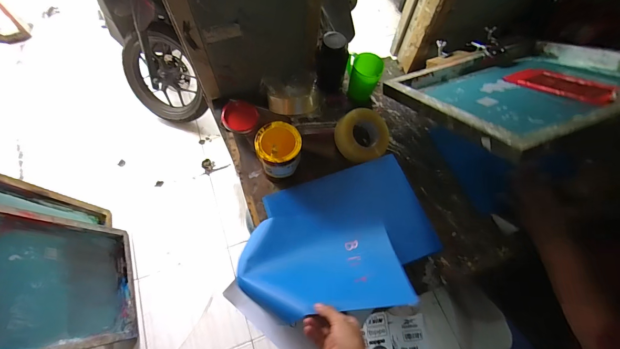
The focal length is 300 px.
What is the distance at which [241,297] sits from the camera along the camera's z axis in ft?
2.319

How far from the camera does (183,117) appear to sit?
1.571 m

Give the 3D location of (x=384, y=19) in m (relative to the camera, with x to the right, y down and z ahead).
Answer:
(0.520, -1.083, 2.099)

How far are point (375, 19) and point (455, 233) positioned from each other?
6.024 feet

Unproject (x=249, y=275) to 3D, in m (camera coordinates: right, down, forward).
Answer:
(-0.133, 0.221, 0.655)

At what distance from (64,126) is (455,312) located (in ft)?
7.283

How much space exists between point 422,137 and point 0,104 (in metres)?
2.308

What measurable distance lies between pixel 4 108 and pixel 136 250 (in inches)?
50.70

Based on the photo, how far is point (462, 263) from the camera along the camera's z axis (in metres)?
0.758

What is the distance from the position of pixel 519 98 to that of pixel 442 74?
0.229m

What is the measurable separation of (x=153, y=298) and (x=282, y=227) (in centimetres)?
90.4

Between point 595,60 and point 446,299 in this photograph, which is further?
point 446,299

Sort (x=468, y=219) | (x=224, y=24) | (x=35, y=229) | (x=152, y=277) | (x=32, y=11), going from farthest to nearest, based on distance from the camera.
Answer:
(x=32, y=11) > (x=152, y=277) > (x=35, y=229) > (x=468, y=219) > (x=224, y=24)

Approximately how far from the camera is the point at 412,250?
73.0cm

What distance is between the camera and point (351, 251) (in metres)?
0.684

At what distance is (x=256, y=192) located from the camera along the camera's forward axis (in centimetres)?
81.6

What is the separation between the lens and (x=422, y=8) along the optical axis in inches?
39.70

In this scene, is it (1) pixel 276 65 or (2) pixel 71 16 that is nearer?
(1) pixel 276 65

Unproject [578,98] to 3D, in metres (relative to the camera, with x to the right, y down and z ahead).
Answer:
(0.624, -0.176, 0.697)

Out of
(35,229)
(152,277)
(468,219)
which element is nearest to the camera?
(468,219)

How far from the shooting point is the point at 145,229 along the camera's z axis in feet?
4.563

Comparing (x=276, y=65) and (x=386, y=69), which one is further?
(x=386, y=69)

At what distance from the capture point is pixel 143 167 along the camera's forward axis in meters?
1.538
